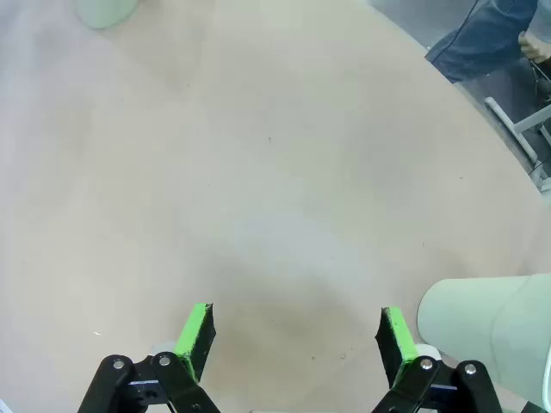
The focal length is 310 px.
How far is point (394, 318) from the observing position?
0.114 m

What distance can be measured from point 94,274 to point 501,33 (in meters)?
0.964

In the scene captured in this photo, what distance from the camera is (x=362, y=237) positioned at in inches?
10.11

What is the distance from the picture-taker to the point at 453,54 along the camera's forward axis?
0.755 meters

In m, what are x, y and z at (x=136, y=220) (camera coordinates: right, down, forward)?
(-0.114, 0.003, 0.237)

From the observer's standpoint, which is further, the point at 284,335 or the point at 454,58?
the point at 454,58

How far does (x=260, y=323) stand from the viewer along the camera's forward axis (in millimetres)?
238

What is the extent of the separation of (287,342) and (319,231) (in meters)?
0.096

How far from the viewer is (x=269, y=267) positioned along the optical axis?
9.63 inches

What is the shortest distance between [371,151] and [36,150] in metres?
0.322

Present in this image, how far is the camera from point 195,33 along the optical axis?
0.264m

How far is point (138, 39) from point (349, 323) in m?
0.340

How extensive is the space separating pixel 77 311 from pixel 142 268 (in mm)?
76

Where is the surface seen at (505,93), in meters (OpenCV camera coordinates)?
(1.436, -0.774, 1.430)

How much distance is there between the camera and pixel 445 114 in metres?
0.284

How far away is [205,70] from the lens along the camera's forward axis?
0.260 metres

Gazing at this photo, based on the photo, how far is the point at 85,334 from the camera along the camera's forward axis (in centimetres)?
21.9

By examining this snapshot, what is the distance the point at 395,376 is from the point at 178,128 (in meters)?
0.241

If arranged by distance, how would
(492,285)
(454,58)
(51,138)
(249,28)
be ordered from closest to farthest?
(492,285) → (51,138) → (249,28) → (454,58)

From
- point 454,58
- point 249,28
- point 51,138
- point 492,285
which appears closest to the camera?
point 492,285

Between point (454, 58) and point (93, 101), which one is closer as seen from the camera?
point (93, 101)

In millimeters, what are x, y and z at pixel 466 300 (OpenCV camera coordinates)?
(145, 64, 198)
